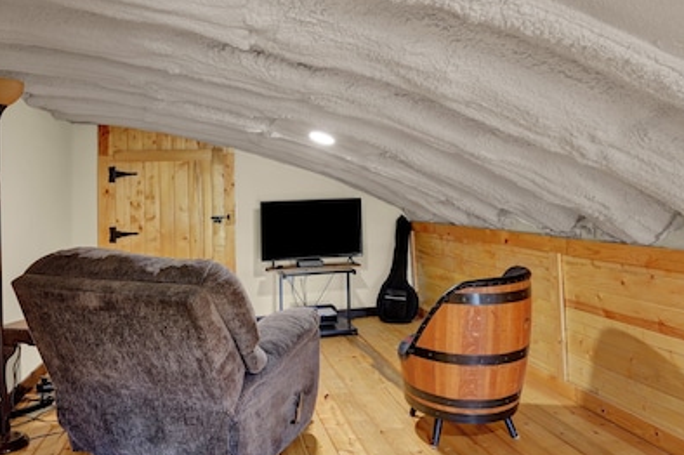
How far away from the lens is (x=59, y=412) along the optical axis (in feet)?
8.75

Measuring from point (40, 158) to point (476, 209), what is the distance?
10.8ft

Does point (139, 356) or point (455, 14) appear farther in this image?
point (139, 356)

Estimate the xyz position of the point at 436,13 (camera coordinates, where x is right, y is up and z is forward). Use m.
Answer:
(0.29, 0.66, 1.76)

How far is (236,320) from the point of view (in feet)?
7.58

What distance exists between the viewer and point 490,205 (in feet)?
12.8

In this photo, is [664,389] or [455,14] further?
[664,389]

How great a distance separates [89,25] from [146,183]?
373 centimetres

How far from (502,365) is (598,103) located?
4.40ft

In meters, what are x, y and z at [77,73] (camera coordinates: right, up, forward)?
(-1.33, 0.77, 2.92)

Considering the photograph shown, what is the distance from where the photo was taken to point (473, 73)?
199 cm

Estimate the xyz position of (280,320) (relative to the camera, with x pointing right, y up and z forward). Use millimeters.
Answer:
(-309, -466, 2955)

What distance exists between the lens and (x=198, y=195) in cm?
585

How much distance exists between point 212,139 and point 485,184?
2.42 meters

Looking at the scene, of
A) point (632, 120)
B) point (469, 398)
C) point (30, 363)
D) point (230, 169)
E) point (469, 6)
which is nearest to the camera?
point (469, 6)

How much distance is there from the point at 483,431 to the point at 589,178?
146cm

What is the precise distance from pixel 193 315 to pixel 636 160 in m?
1.76

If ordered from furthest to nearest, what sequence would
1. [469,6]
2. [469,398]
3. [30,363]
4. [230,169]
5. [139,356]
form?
[230,169]
[30,363]
[469,398]
[139,356]
[469,6]

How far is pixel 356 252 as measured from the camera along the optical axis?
5.95 metres

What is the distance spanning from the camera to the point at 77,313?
2.34 m

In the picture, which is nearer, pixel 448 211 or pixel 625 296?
pixel 625 296

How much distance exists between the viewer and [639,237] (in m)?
2.83

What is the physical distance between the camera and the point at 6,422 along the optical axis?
3047mm
